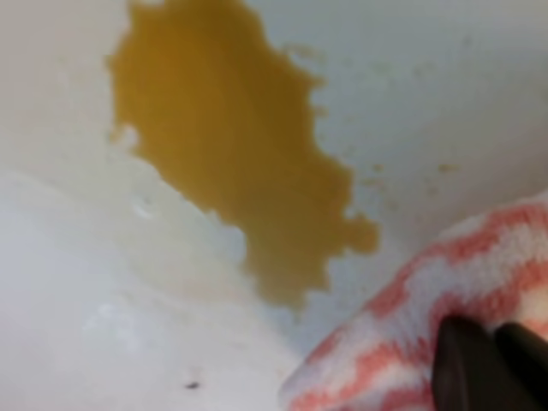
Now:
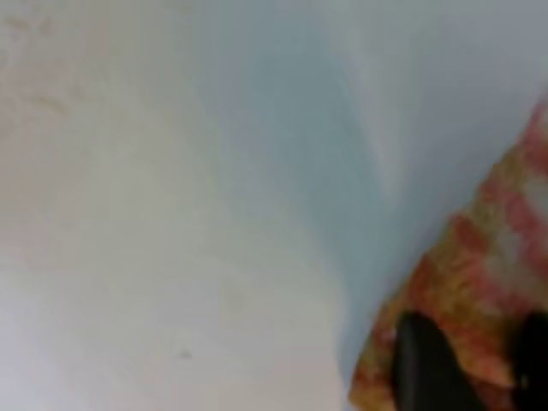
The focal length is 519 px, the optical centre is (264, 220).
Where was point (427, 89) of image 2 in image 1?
out of view
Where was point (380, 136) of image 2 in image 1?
out of view
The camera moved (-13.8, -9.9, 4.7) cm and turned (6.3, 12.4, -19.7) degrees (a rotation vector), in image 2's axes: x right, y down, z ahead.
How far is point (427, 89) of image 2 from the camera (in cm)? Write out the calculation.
In image 1: out of view, so can't triangulate
Estimated depth ≈ 12.6 cm
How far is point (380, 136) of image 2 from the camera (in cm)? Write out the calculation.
In image 1: out of view, so can't triangulate
Estimated depth ≈ 12.9 cm
